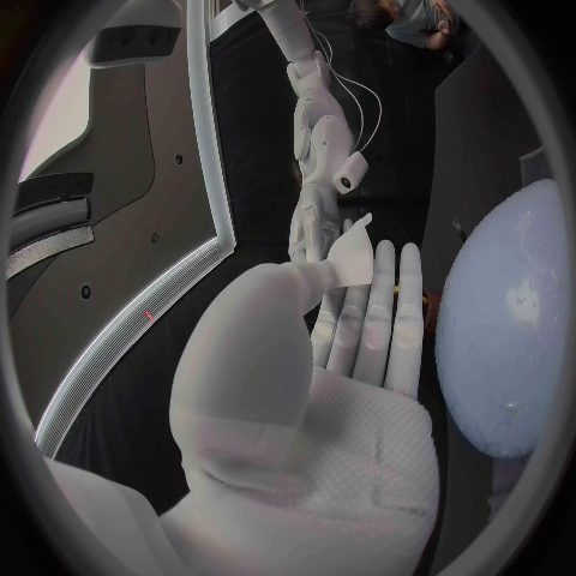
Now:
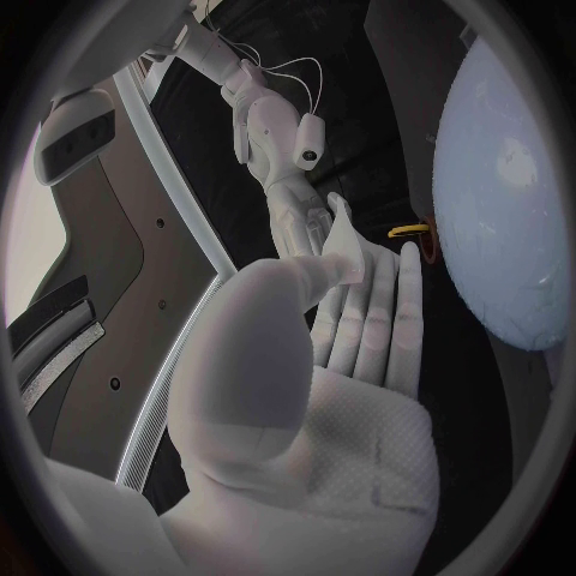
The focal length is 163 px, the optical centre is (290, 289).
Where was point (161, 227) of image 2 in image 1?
[178, 163]
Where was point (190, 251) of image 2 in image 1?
[197, 201]
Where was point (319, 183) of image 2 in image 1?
[342, 203]
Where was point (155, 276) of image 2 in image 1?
[157, 207]
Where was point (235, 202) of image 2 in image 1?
[256, 178]
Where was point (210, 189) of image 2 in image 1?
[237, 153]
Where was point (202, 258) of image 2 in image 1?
[206, 213]
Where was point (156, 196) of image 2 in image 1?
[184, 132]
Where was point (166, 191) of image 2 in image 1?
[195, 132]
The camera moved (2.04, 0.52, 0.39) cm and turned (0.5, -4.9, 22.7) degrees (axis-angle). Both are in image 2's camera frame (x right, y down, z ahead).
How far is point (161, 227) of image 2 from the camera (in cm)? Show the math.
Match in image 1: (178, 163)
Lens distortion: too large to triangulate
Estimated depth: about 104.6 cm
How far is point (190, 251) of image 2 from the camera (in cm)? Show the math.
Match in image 1: (197, 201)
Lens distortion: too large to triangulate
Estimated depth: about 124.3 cm
